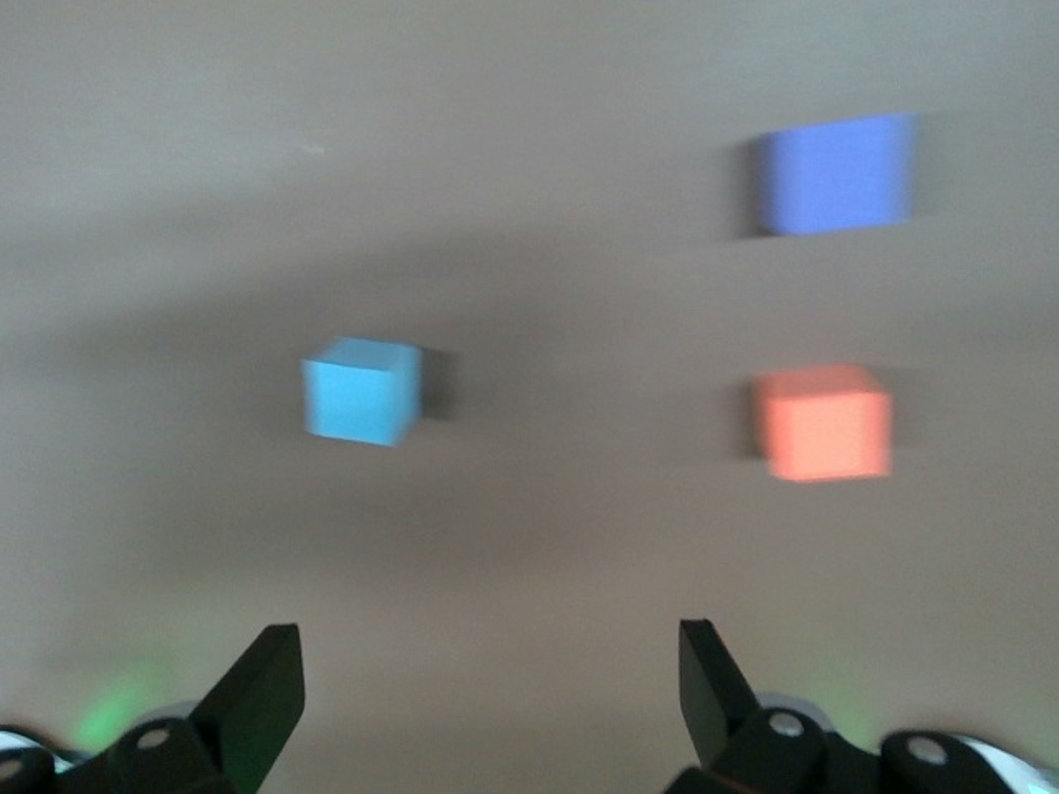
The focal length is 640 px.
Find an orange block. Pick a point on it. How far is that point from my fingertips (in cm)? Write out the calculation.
Where the fingertips would meet: at (491, 632), depth ≈ 16.4 cm
Orange block: at (821, 414), depth ≈ 41.9 cm
Forward = object depth - fingertip depth = 41.9 - 16.4 = 25.5 cm
Right of the fingertips ≈ 20.0 cm
Down from the fingertips ≈ -5.0 cm
Straight-line distance = √(forward² + right² + down²) = √(25.5² + 20.0² + (-5.0)²) = 32.8 cm
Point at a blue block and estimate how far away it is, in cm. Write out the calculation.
Location: (839, 174)
Opposite edges: (833, 123), (845, 228)
Size in the image = √((845 - 833)² + (228 - 123)²) = 106 px
True size ≈ 5.9 cm
Distance = focal length · true size / size in the image = 640 · 5.9 / 106 = 35.6 cm
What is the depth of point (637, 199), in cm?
44.0
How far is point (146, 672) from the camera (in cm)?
69.3
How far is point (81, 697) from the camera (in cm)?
72.4
